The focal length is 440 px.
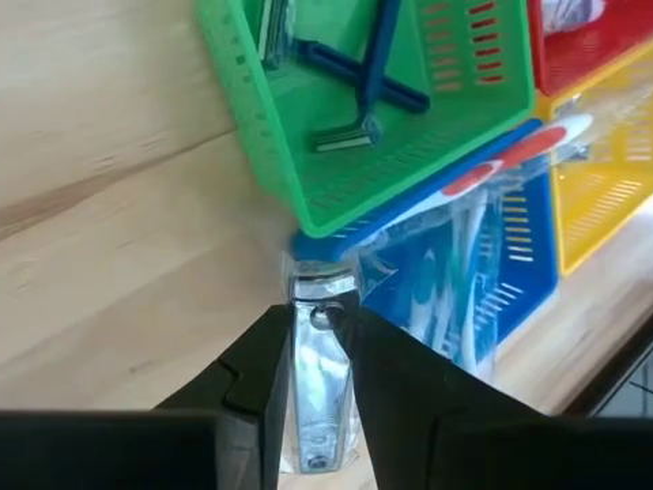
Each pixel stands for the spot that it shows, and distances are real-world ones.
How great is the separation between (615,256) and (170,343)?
1.474 feet

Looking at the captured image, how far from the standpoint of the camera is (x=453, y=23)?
0.240 metres

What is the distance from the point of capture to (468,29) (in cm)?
23.6

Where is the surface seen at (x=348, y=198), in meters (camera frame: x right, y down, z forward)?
(0.009, -0.020, 0.190)

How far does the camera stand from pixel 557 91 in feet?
0.813

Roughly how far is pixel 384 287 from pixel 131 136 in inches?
6.08

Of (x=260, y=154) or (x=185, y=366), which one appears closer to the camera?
(x=260, y=154)

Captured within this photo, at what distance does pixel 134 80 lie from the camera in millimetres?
173

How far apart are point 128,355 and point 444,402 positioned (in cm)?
16.9

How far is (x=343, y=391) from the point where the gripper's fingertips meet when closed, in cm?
1.8

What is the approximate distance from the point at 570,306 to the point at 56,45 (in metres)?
0.450

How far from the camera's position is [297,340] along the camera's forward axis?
0.338ft

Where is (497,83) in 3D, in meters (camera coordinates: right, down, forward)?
(0.089, -0.084, 0.240)

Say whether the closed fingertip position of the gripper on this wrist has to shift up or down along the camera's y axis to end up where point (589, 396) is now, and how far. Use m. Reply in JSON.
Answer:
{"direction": "down", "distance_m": 0.139}

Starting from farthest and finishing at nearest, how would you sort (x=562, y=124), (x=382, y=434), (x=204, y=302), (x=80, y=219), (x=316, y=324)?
(x=562, y=124), (x=204, y=302), (x=80, y=219), (x=316, y=324), (x=382, y=434)

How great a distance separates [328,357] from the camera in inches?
4.18

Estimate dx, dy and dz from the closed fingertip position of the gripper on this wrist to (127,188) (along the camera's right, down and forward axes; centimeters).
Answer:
(-8.4, -4.3, 6.9)

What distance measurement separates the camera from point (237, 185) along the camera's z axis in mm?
209

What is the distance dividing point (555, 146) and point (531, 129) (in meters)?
0.016

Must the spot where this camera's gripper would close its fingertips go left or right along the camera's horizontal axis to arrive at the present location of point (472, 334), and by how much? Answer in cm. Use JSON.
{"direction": "right", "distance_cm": 7.1}

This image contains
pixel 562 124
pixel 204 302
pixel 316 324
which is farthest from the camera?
pixel 562 124

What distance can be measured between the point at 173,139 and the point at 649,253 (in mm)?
535

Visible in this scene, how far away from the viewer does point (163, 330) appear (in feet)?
0.656

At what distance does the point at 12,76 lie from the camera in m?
0.148

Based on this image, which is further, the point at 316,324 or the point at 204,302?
the point at 204,302

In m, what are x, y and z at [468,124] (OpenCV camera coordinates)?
(0.071, -0.061, 0.232)

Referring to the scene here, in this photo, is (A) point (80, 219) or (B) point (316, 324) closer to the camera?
(B) point (316, 324)
